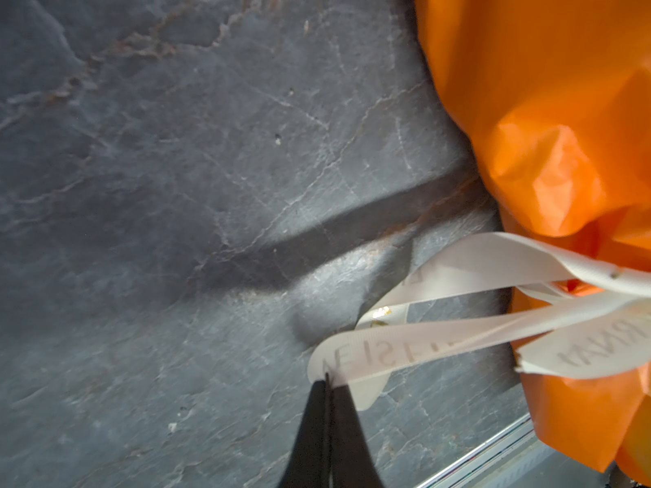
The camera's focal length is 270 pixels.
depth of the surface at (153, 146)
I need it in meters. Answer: 0.085 m.
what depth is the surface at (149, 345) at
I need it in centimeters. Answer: 10.9 cm.
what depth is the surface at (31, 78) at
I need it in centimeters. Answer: 7.0 cm.
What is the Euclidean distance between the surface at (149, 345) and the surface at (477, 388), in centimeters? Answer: 23.3 cm.
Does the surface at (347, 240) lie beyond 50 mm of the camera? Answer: Yes.
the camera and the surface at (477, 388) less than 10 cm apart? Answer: No.
